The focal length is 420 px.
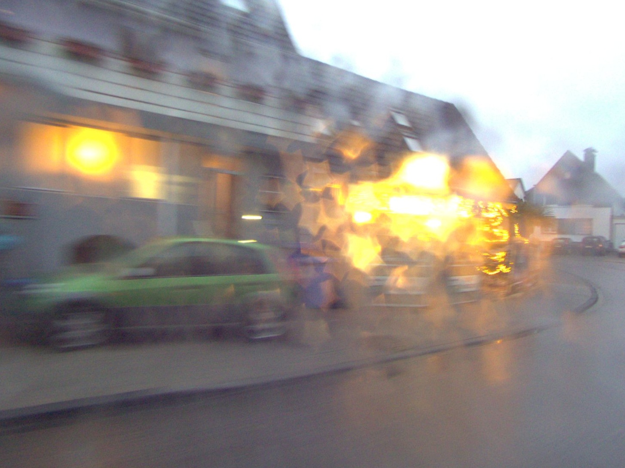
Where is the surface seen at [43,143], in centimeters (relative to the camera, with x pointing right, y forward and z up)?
(-506, 786, 162)

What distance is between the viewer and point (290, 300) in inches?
254

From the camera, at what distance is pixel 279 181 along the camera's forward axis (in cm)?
1091

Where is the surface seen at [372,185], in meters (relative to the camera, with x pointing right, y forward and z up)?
(1.30, 9.15, 1.00)

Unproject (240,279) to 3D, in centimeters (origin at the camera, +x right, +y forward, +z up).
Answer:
(-104, 602, -63)

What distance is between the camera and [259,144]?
9.44m

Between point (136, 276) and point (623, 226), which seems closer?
point (136, 276)

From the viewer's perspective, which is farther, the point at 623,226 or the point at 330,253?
the point at 623,226

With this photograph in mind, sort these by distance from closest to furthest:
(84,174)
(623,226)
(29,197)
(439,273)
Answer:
(29,197) → (84,174) → (439,273) → (623,226)

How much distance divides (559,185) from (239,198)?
42.3 m

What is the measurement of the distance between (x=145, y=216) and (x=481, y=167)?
13622 millimetres

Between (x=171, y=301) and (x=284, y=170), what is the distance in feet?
18.2

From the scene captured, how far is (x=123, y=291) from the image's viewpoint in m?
5.35

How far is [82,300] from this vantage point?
5.13 meters

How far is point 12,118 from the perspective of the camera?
7458 millimetres

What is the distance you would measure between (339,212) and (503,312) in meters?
4.30

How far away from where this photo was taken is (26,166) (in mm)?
7639

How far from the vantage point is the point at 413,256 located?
30.6ft

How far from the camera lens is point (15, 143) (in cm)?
751

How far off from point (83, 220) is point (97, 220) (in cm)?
24

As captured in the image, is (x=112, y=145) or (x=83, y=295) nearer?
(x=83, y=295)

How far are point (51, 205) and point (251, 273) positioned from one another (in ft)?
14.5

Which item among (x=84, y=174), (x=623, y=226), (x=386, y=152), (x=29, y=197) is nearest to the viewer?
(x=29, y=197)
